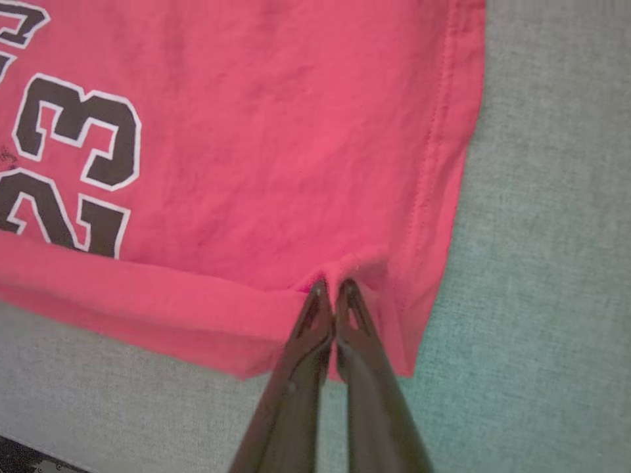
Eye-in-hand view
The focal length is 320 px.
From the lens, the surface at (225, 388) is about 15.0 cm away.
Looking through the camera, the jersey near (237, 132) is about 14.5 cm away.
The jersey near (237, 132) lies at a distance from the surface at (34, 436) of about 21.6 cm.
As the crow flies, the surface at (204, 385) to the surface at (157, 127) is 12.2 cm.
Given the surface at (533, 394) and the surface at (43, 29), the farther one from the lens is the surface at (43, 29).
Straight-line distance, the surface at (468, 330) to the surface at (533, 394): 3.7 cm.
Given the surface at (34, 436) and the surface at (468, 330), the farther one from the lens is the surface at (34, 436).
